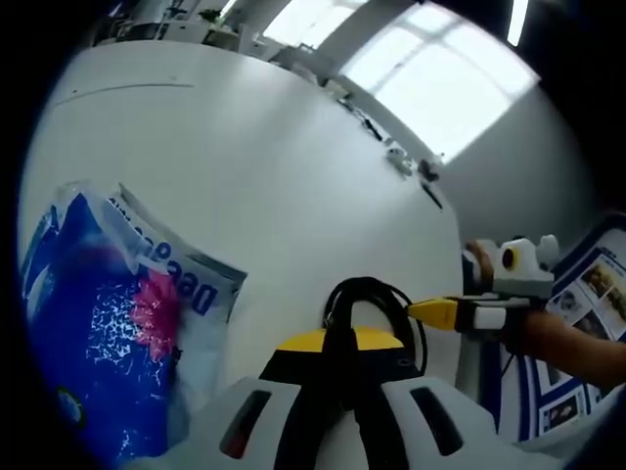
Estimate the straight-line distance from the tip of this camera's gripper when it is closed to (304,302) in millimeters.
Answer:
25

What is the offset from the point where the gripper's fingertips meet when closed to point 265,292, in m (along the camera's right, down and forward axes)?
(-0.040, -0.018, 0.002)

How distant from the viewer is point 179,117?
154mm

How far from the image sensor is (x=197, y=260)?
3.20 inches

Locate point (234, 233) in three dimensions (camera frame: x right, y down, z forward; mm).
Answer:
(-69, -5, 135)

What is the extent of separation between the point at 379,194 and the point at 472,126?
207.9 cm

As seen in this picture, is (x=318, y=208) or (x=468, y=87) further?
(x=468, y=87)

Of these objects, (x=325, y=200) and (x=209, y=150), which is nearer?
(x=209, y=150)

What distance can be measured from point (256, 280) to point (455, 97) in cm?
244.4

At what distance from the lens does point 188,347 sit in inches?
2.73

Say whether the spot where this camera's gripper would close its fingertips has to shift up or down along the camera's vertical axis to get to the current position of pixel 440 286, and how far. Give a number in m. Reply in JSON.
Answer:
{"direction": "down", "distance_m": 0.028}

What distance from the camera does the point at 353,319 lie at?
15.9 cm

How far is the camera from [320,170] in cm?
27.5

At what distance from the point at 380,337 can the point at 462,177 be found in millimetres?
2257

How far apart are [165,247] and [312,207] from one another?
0.15 meters

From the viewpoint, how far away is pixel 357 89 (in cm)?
195.6

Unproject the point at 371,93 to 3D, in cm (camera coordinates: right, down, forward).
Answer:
(44.4, -169.9, 192.4)

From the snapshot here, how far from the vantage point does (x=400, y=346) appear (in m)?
0.08

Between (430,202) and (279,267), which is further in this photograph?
(430,202)

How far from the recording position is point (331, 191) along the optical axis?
260 millimetres

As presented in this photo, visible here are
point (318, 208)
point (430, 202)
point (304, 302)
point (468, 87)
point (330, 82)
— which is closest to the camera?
point (304, 302)

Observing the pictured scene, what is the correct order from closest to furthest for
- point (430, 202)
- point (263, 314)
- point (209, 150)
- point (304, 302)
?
point (263, 314), point (304, 302), point (209, 150), point (430, 202)

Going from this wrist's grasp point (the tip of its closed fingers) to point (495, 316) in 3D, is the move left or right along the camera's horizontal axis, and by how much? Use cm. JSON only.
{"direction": "right", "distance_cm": 14.3}

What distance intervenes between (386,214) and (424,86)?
224.6 centimetres

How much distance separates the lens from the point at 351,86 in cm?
196.9

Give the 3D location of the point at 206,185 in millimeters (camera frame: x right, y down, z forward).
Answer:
(-100, -44, 140)

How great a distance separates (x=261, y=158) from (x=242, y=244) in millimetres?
119
